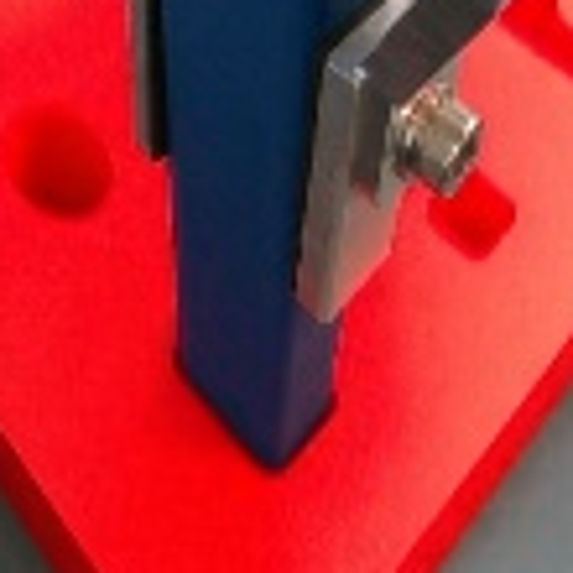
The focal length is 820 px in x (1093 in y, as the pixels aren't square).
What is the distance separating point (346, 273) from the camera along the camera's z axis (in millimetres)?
137

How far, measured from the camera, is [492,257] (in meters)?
0.212

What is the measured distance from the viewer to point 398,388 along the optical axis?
0.627 ft

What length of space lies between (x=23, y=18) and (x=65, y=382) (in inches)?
4.04

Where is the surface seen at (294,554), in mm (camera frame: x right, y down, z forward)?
(1, 42, 170)

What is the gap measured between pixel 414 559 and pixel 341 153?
89 millimetres

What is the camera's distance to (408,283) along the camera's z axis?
8.11 inches

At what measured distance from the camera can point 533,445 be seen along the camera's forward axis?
0.243 meters

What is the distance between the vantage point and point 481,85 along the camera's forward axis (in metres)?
0.242

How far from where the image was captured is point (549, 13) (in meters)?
0.263

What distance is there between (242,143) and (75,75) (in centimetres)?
11.6

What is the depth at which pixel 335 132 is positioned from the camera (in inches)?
4.71

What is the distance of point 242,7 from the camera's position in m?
0.120

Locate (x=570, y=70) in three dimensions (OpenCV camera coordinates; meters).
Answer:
(0.086, -0.049, 0.262)

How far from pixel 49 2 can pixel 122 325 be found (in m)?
0.097

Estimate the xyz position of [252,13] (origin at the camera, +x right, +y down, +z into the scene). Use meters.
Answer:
(-0.005, -0.029, 0.119)

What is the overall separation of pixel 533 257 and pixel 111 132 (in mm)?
114
